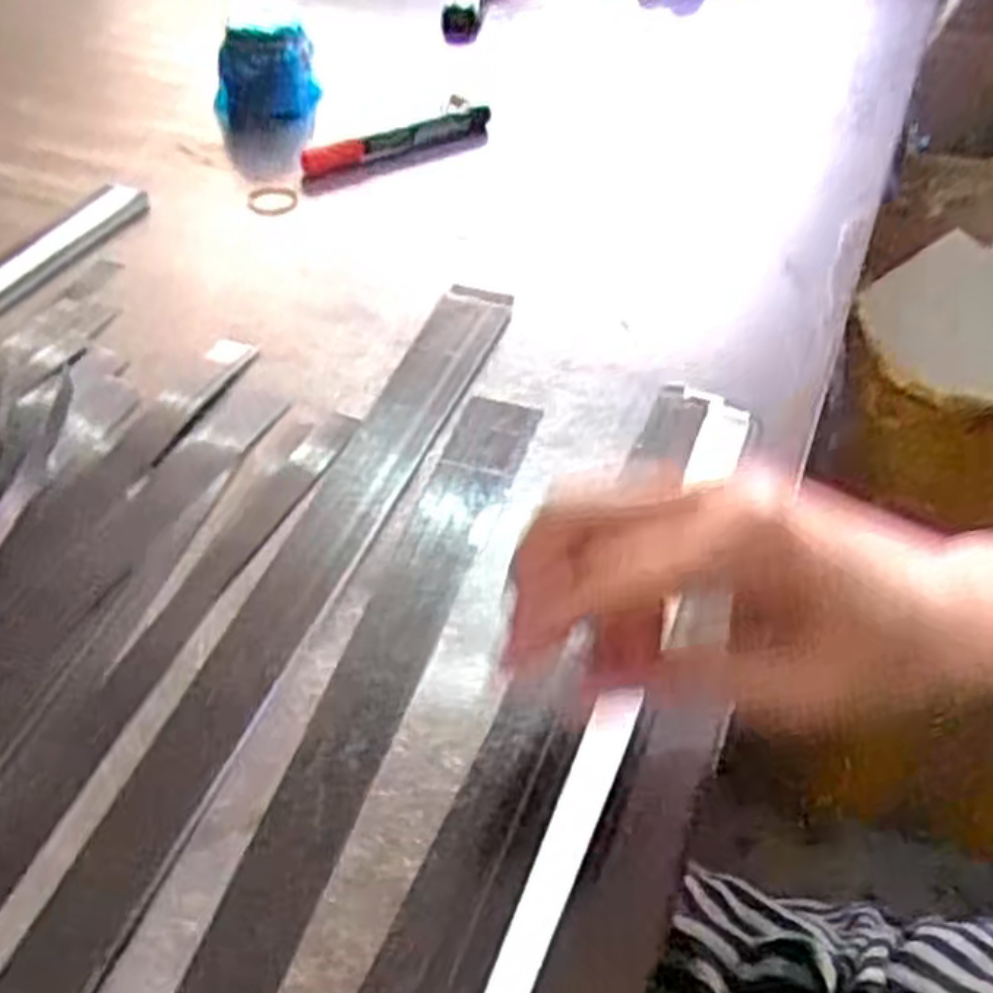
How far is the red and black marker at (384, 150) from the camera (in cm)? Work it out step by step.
Edge pixels: (300, 169), (489, 120)
Physical size across the line of sight ≈ 12.3 cm
Apparent size = √((489 − 300)² + (169 − 120)²) = 195 px
Focal length ≈ 1050 px
Depth = focal length × physical size ÷ apparent size = 1050 × 12.3 ÷ 195 = 66.2 cm
